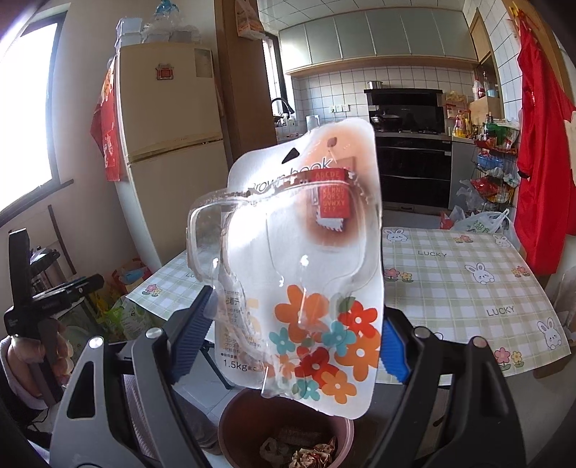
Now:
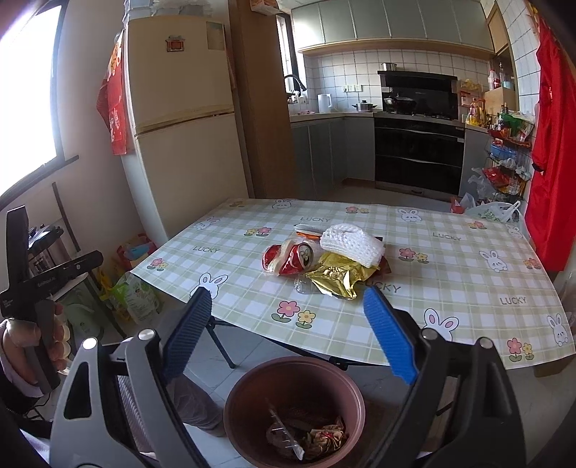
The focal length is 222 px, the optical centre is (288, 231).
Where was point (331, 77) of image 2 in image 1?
[319, 98]
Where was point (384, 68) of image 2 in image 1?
[370, 87]
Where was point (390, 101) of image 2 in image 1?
[376, 119]
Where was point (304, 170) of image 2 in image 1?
hidden
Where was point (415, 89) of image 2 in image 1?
[402, 106]
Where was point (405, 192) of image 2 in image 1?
[395, 209]
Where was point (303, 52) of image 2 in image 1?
[291, 74]
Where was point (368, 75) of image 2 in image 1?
[354, 94]
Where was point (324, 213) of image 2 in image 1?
hidden
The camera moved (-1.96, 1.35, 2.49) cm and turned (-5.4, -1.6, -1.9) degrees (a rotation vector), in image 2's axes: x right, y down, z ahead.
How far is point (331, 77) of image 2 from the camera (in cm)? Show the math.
Same point in image 1: (319, 98)
Lens distortion: too large to triangulate
Estimated depth ≈ 228.2 cm
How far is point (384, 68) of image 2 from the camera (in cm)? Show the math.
Same point in image 1: (370, 87)
Lens distortion: too large to triangulate
Estimated depth ≈ 178.6 cm
